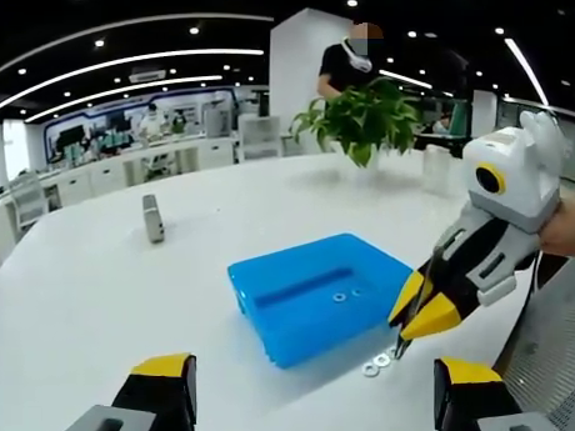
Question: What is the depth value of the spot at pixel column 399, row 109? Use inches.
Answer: 27.1 inches.

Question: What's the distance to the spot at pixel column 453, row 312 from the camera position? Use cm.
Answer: Roughly 14.8 centimeters from the viewpoint.

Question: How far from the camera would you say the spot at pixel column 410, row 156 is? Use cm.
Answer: That's 135.9 centimeters.

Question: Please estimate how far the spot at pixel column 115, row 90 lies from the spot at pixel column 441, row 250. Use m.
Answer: That's roughly 6.530 meters.

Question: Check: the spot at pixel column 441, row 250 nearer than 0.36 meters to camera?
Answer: yep

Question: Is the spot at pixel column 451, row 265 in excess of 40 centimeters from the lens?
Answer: nope

